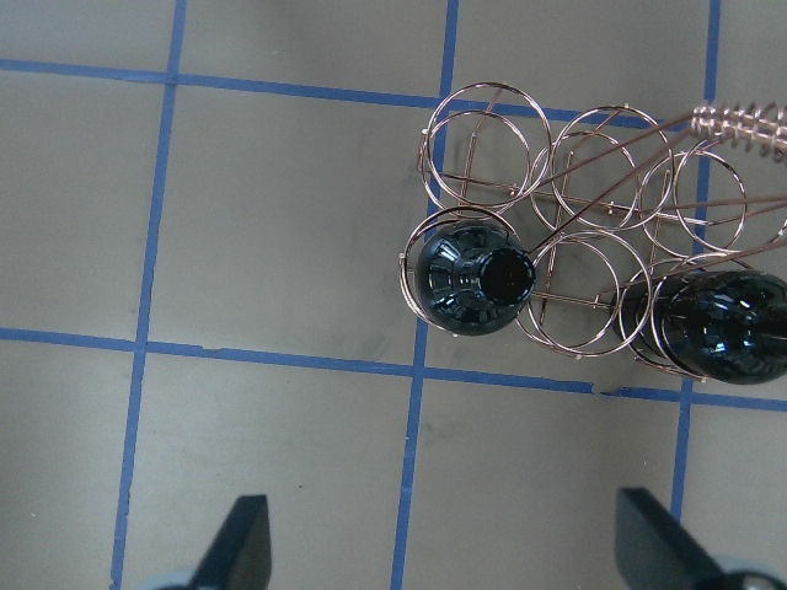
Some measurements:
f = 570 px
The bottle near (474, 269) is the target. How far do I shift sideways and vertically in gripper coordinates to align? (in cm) It's 2.3 centimetres to the right and 6.1 centimetres up in the gripper's frame.
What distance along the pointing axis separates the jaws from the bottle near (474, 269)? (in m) Close to 0.103 metres.
